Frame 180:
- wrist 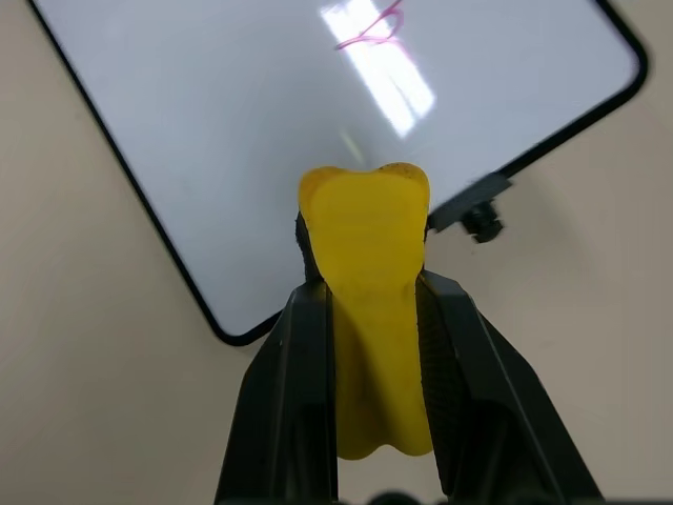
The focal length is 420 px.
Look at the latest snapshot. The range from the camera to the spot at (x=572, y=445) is 6.0 centimeters.
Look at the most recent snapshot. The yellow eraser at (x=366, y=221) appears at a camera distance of 9.1 centimeters.
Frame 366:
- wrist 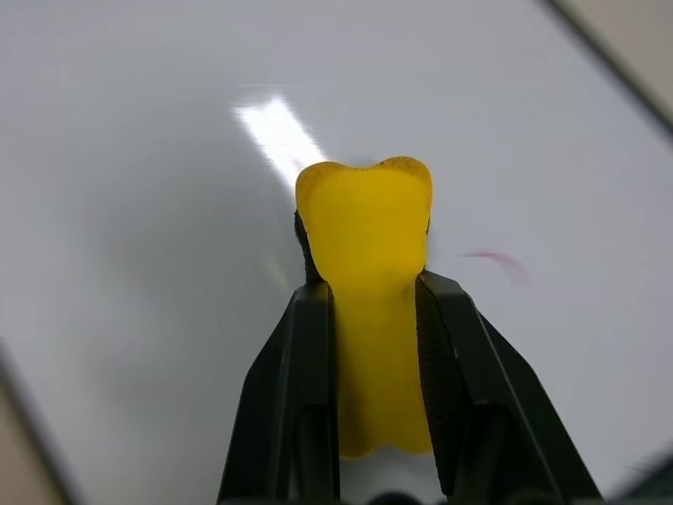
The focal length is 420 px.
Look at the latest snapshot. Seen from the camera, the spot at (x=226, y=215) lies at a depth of 12.1 centimeters.
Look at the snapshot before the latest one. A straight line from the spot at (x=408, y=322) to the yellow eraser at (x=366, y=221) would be 2.3 centimeters long.
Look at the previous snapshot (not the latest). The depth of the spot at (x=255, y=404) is 6.4 centimeters.
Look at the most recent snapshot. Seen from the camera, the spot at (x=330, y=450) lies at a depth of 6.7 centimeters.
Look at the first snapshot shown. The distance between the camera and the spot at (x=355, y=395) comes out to 8.7 centimeters.
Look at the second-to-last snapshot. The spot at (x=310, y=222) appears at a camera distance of 9.2 centimeters.
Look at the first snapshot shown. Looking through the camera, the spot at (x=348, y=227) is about 9.1 centimeters away.
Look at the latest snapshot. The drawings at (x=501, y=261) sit 11.8 centimeters from the camera.
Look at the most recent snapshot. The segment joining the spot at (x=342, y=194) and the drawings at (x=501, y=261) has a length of 5.2 centimeters.
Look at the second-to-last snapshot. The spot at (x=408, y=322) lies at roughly 8.8 centimeters from the camera.
